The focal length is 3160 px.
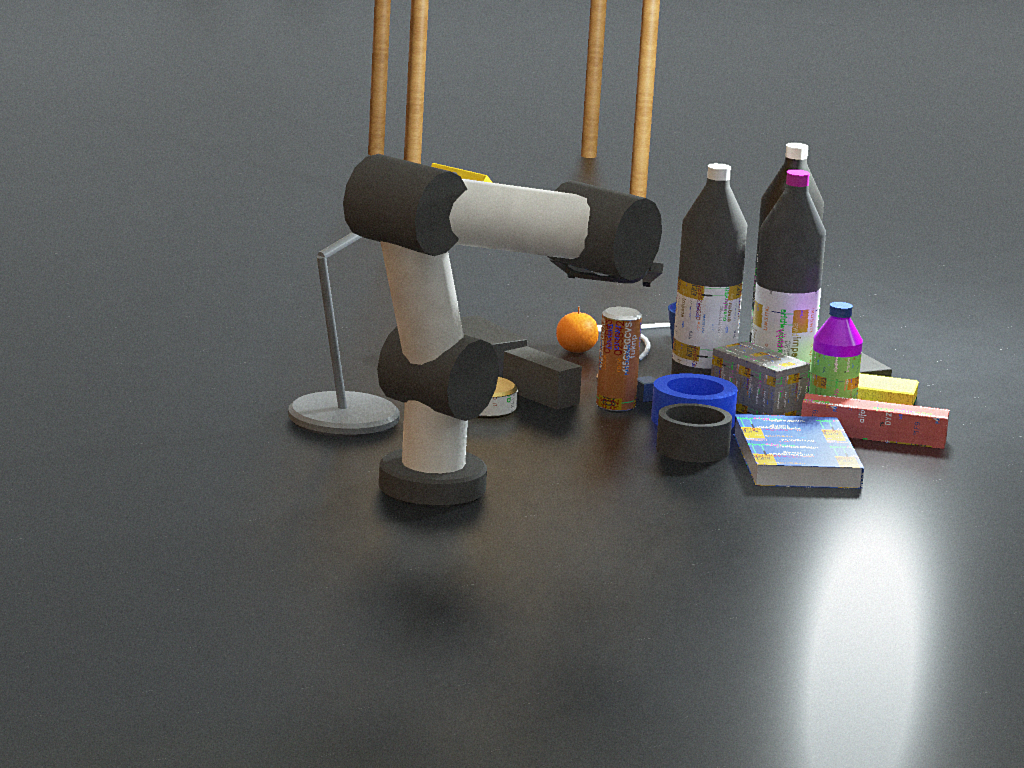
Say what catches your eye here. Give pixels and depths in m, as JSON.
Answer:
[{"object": "sponge", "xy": [887, 389], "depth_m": 4.286}, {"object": "can", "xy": [619, 359], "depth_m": 4.184}]

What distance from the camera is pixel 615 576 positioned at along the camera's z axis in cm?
363.5

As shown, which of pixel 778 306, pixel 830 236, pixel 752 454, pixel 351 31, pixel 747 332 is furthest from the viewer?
pixel 351 31

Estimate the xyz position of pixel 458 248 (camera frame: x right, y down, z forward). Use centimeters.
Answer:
(-8.4, -21.2, 495.3)

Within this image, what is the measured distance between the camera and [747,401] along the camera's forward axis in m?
4.227

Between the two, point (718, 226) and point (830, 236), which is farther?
point (830, 236)

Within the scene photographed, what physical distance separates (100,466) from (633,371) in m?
0.743

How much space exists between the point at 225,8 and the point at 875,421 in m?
2.870

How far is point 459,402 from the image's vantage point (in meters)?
3.791

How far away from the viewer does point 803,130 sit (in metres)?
5.879

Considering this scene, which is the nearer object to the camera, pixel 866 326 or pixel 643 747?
pixel 643 747

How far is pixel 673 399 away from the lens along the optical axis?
13.579 ft

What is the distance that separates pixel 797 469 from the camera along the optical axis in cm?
396.1

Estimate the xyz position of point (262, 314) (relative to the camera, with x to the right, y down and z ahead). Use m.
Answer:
(-0.359, -0.100, 4.552)

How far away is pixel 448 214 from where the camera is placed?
3.687 meters

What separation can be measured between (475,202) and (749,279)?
4.082ft

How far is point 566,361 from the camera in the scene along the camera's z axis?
4.237 meters

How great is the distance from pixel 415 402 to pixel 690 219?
611 mm
